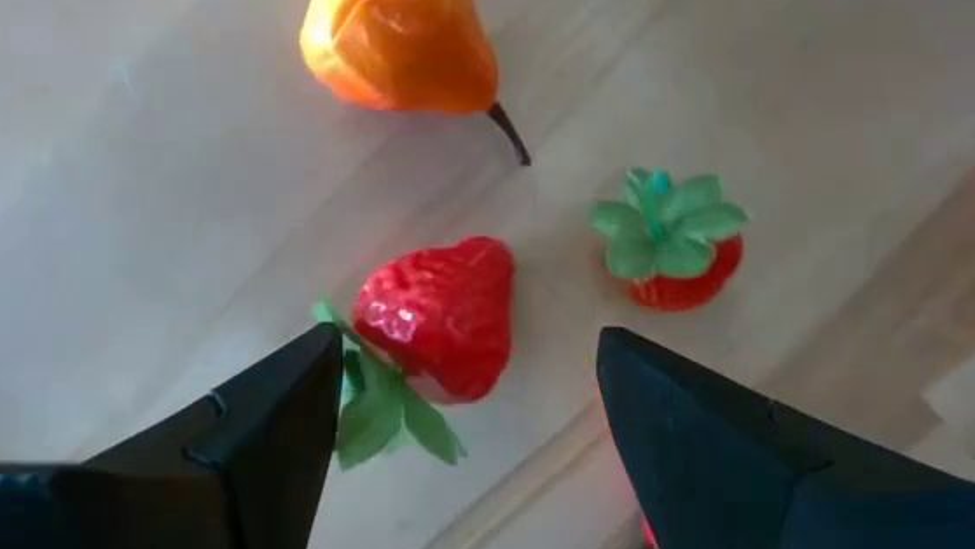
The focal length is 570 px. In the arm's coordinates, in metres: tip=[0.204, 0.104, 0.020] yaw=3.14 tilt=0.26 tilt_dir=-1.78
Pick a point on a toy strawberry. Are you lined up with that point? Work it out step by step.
Toy strawberry: pixel (435, 317)
Going straight down, the gripper lands at: (471, 360)
Offset right in the image ≈ -0.008 m
Offset up in the image ≈ 0.010 m
Image right, in the arm's axes = (cos(yaw), sin(yaw)) = (cos(3.14), sin(3.14)) = (-1.000, 0.002)
Image up, in the arm's axes = (-sin(yaw), cos(yaw)) = (-0.002, -1.000)
Move = offset right × image right + offset up × image up = -0.008 × (-1.000, 0.002) + 0.010 × (-0.002, -1.000) = (0.008, -0.010) m
Target = tip + move = (0.204, 0.104) + (0.008, -0.010) = (0.212, 0.094) m
Distance to move = √(0.008² + (-0.010)²) = 0.013 m
Lined up (within 0.02 m)? 0.013 < 0.02, so yes
